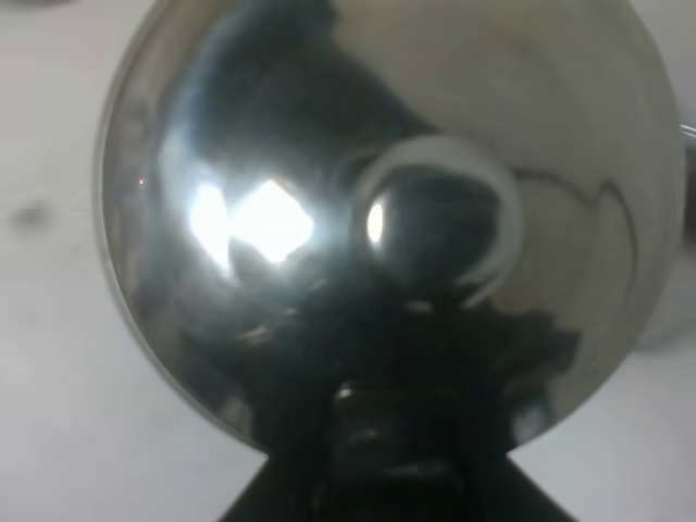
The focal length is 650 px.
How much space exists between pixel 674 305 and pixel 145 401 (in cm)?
20.8

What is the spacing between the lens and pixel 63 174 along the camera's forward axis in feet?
0.771

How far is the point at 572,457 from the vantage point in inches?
10.48

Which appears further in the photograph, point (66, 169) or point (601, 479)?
point (601, 479)

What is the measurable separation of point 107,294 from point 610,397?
20.0cm

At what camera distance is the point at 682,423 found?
273 mm

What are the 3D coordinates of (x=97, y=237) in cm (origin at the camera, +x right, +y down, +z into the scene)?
(-8.9, -1.0, 23.7)

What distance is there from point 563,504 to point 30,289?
22.0 cm

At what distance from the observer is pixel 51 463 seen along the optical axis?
23.8cm

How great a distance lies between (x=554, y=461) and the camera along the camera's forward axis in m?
0.265

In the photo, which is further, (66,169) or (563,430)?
(563,430)

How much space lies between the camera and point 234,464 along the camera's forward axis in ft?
0.811

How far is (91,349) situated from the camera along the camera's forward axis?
23.9 centimetres

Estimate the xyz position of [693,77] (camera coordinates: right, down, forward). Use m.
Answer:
(0.141, -0.076, 0.268)

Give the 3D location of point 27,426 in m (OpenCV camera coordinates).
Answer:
(-0.114, 0.058, 0.237)

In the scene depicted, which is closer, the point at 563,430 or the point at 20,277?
the point at 20,277

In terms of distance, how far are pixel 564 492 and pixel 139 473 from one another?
0.166 m

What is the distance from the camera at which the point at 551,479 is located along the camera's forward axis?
26.5cm

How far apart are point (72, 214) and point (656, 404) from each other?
239 mm

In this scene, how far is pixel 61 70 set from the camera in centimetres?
23.3

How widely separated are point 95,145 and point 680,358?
0.243 m
